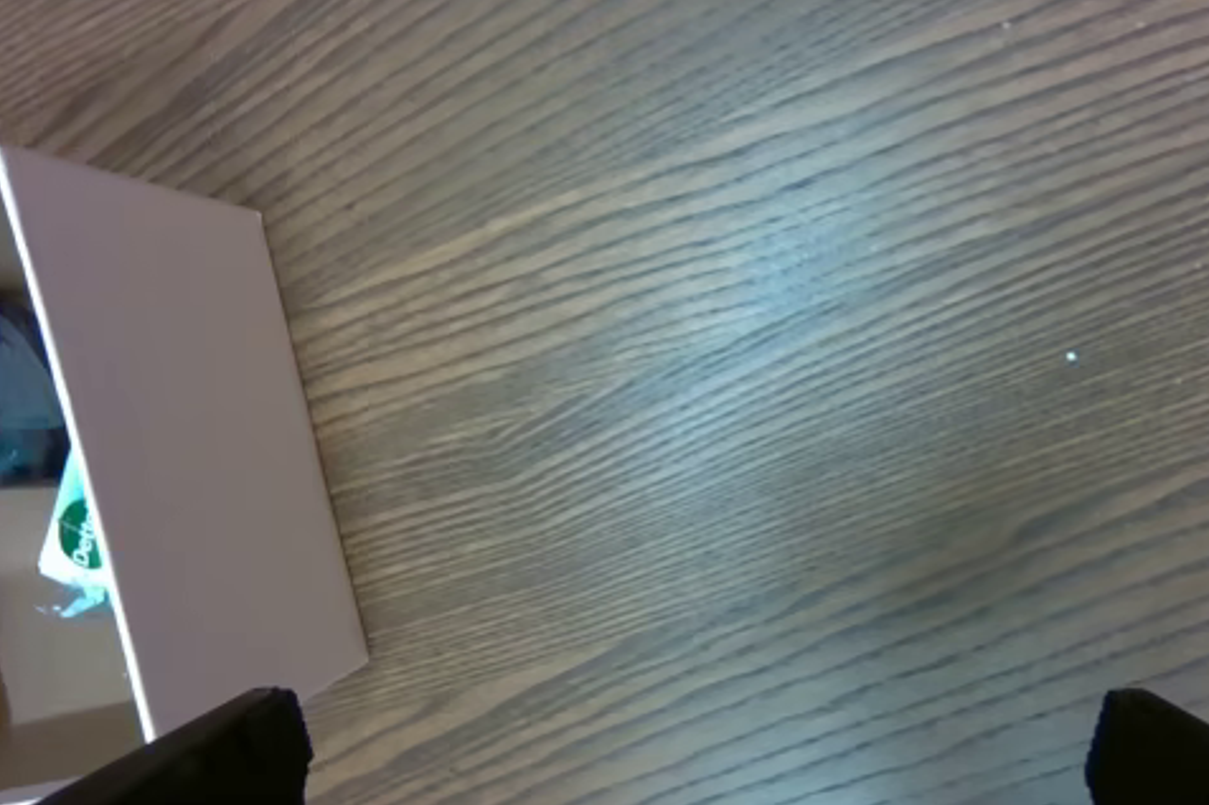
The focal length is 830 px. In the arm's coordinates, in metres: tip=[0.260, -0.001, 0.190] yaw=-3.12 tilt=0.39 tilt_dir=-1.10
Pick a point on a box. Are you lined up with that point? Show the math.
Box: at (24, 691)
Going straight down, the gripper lands at: (787, 491)
Error right in the image ~ -0.336 m
Error up in the image ~ -0.103 m
Image right, in the arm's axes = (cos(yaw), sin(yaw)) = (cos(-3.12), sin(-3.12)) = (-1.000, -0.022)
Image up, in the arm's axes = (-sin(yaw), cos(yaw)) = (0.022, -1.000)
Move = error right * image right + error up * image up = -0.336 * (-1.000, -0.022) + (-0.103) * (0.022, -1.000) = (0.334, 0.110) m
Target = tip + move = (0.260, -0.001) + (0.334, 0.110) = (0.594, 0.109) m
Length of the move = sqrt(0.334**2 + 0.110**2) = 0.352 m
Lined up (within 0.02 m)? 0.352 >= 0.02, so no
